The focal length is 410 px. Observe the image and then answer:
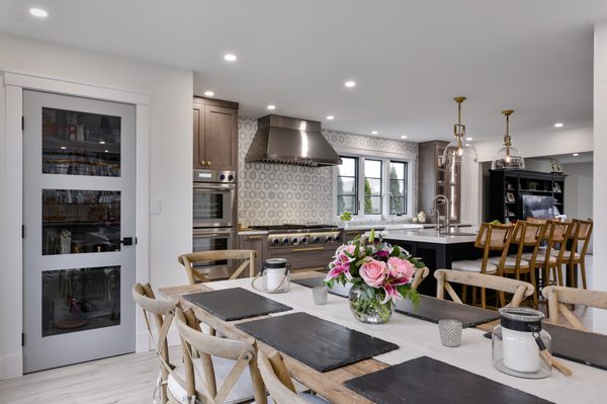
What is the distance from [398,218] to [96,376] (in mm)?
5541

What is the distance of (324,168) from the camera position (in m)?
6.46

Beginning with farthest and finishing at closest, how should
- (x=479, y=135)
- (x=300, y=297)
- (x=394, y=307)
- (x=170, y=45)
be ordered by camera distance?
(x=479, y=135), (x=170, y=45), (x=300, y=297), (x=394, y=307)

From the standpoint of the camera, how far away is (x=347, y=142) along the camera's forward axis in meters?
6.69

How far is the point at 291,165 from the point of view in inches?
239

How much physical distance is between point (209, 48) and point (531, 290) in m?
2.71

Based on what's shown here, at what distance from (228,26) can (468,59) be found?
6.46 feet

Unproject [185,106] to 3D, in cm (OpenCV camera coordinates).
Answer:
(-105, -85, 362)

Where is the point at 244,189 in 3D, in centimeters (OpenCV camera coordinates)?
(-82, -17, 561)

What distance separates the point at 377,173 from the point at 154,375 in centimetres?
528

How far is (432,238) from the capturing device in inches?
159

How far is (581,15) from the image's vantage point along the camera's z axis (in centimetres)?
257

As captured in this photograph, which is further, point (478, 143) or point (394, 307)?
point (478, 143)

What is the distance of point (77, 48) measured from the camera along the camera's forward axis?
3.12m

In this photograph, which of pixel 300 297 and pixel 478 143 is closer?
pixel 300 297

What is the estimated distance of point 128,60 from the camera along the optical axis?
3352 mm

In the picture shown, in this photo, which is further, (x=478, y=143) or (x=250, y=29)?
(x=478, y=143)

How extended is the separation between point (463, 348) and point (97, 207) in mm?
2943

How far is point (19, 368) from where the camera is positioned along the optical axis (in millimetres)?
2904

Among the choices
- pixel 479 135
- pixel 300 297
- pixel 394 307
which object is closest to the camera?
pixel 394 307

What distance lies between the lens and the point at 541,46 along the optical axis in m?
3.07

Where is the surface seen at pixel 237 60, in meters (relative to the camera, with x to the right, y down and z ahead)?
(-0.56, -1.19, 3.42)

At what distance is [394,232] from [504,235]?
1.33 metres
